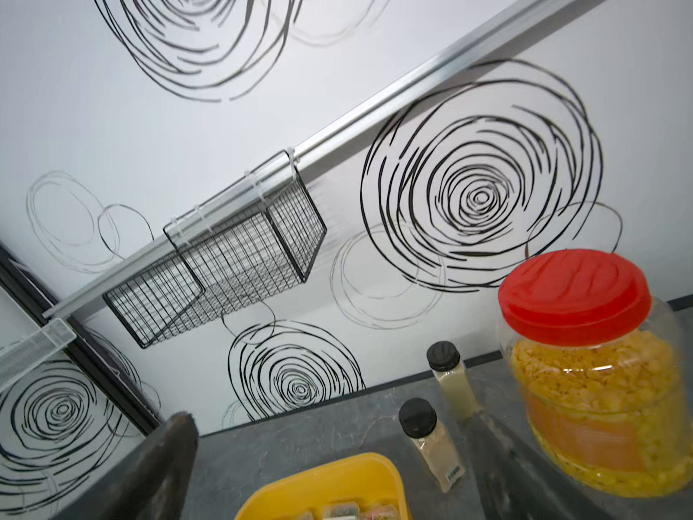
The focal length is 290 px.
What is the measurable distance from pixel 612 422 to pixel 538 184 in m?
0.284

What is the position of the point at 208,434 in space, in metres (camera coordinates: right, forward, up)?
(-0.361, 0.738, -0.424)

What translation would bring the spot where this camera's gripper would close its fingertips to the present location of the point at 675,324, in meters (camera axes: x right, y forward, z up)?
(0.278, 0.162, 0.000)

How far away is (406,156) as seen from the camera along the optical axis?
431mm

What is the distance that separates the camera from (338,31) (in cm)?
37.3

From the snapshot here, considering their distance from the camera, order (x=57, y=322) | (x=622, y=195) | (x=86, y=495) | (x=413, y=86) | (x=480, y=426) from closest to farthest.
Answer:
(x=86, y=495), (x=480, y=426), (x=413, y=86), (x=622, y=195), (x=57, y=322)

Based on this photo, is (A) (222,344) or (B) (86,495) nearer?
(B) (86,495)

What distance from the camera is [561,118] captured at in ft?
1.274

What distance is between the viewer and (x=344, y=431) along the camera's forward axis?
51.7cm

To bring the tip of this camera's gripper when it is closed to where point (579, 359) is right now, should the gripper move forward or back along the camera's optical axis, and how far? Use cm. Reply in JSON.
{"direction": "forward", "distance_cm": 16.0}

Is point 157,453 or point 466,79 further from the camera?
point 466,79

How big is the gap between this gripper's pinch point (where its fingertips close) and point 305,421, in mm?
551

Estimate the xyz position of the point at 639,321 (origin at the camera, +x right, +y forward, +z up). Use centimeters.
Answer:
(22.5, 23.7, -4.4)

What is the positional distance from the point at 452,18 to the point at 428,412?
43.6cm

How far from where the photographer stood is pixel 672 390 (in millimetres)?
252

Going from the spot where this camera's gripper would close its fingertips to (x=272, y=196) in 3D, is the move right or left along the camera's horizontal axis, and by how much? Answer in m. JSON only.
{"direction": "left", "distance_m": 0.109}

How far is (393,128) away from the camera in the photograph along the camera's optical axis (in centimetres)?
41.7

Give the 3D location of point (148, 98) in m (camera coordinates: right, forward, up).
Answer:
(-0.309, 0.434, 0.234)

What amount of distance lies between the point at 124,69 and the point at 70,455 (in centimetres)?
72.7

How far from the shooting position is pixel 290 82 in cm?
40.2

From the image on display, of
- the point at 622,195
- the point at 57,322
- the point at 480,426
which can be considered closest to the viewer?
the point at 480,426

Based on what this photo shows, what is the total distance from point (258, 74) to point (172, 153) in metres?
0.193

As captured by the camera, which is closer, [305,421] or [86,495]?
[86,495]

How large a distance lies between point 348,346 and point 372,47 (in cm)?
46.7

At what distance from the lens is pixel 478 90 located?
38.7cm

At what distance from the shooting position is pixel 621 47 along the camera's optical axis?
1.159 feet

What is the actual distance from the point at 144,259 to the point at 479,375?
0.606 meters
